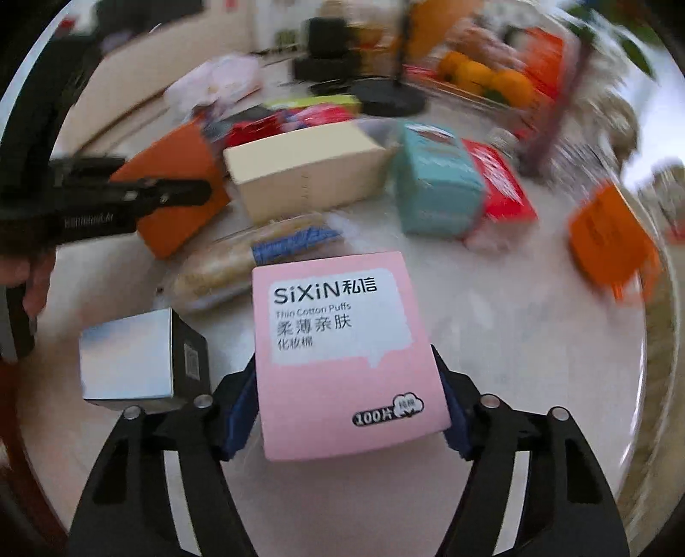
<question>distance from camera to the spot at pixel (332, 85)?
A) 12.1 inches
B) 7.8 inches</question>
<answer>A</answer>
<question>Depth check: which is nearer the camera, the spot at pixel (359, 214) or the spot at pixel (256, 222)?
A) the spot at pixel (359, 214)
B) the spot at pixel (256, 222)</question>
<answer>B</answer>
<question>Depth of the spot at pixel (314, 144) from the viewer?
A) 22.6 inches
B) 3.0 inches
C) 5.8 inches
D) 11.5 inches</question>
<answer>C</answer>
